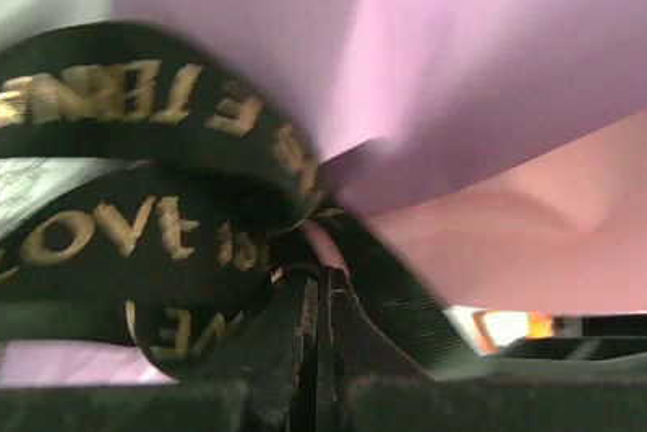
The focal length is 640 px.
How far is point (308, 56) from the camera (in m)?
0.126
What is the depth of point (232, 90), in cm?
12.7
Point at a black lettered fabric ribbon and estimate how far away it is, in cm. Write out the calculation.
Pixel: (161, 257)
Opposite edges: (127, 22), (135, 342)
Apparent span = √((135 - 127)² + (342 - 22)²) = 320 px
Actual span ≈ 6.5 cm
Distance from the camera = focal length × actual span / apparent span = 640 × 6.5 / 320 = 13.0 cm
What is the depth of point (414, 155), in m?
0.156
